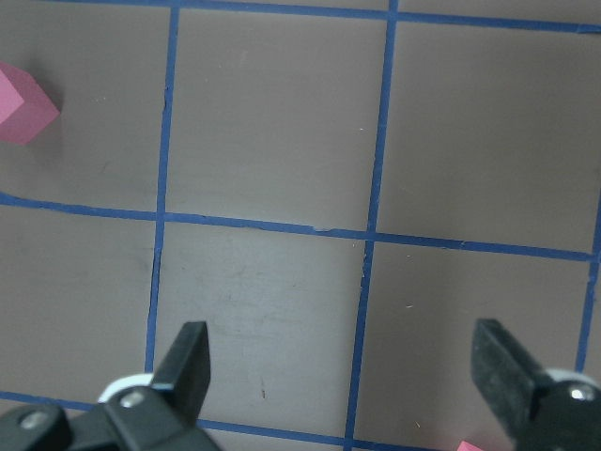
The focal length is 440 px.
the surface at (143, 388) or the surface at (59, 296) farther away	the surface at (59, 296)
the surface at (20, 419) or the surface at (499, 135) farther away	the surface at (499, 135)
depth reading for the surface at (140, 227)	19.5 inches
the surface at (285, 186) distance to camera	18.9 inches
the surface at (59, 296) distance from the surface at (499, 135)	20.6 inches
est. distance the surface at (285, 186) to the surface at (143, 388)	15.2 inches
